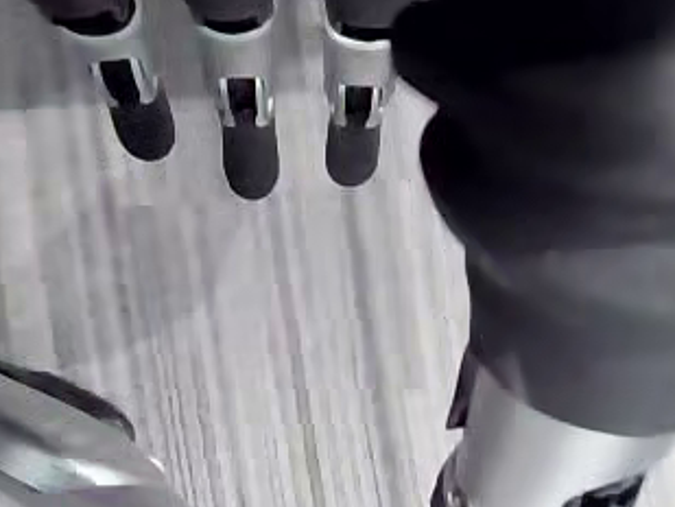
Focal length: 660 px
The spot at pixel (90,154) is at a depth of 60.3cm.
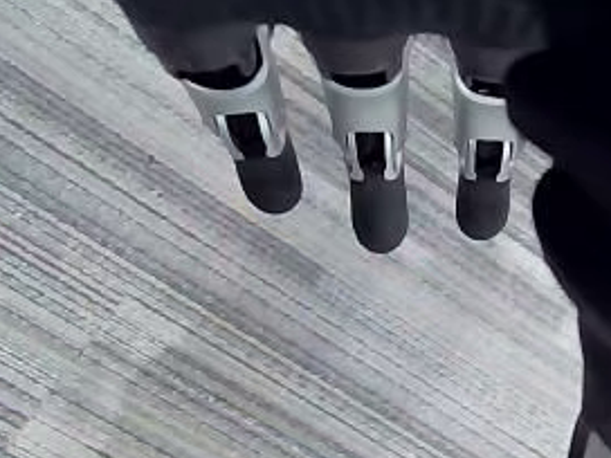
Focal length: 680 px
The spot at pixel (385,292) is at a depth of 57.4cm.
